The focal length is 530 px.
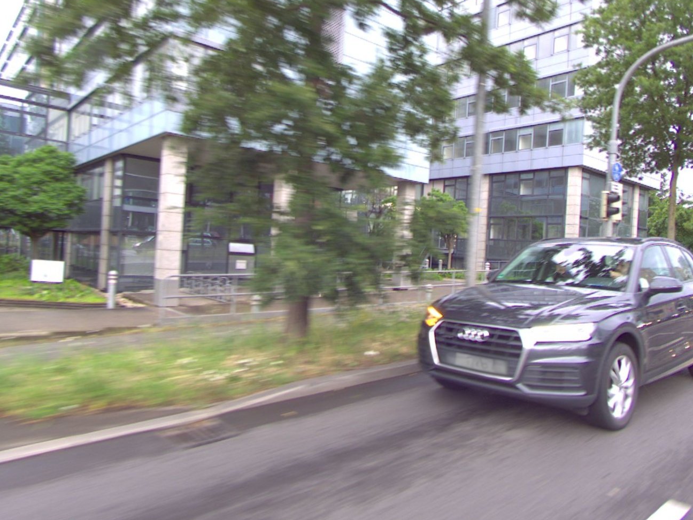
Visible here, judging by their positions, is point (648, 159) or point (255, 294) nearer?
point (255, 294)

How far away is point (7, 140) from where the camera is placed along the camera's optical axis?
27968mm

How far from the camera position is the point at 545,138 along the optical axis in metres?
43.9

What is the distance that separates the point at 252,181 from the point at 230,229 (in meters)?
1.37

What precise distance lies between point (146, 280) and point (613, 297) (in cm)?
2278

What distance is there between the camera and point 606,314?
14.7 ft

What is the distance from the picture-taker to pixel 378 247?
6.67 metres

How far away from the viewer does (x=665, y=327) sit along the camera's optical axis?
5.25m

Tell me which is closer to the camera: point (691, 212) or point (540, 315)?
point (540, 315)

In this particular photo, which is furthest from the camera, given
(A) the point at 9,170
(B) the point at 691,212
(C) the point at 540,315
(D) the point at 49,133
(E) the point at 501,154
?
(B) the point at 691,212

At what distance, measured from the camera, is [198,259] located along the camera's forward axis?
26.0 metres

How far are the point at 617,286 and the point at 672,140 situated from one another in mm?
14555

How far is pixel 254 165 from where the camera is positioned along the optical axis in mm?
6894

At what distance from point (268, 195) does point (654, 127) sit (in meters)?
15.1

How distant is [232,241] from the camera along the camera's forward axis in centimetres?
799

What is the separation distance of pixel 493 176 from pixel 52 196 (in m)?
33.2

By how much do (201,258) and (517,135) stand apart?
30.9 m

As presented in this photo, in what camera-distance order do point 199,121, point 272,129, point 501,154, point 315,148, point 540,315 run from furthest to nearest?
1. point 501,154
2. point 272,129
3. point 315,148
4. point 199,121
5. point 540,315

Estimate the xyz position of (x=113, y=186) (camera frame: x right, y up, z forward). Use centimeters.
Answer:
(-1103, 331, 2461)

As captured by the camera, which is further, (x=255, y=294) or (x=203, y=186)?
(x=203, y=186)

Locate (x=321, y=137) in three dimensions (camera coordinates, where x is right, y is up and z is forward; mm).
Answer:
(-347, 1579, 7081)

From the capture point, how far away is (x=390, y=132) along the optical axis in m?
6.45

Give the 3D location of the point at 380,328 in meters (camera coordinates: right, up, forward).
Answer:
(0.53, -1.05, 8.58)
